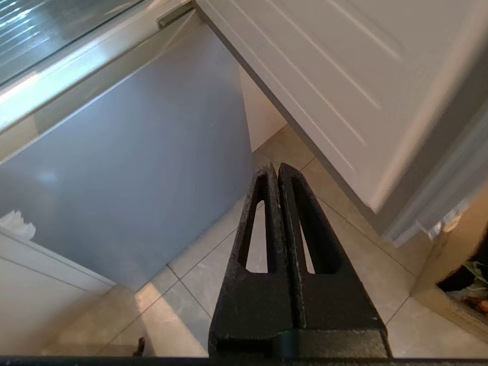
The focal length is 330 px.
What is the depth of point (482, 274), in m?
0.976
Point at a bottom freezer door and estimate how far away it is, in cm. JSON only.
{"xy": [116, 167], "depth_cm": 74.0}
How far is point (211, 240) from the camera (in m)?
1.290
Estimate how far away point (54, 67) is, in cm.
58.7
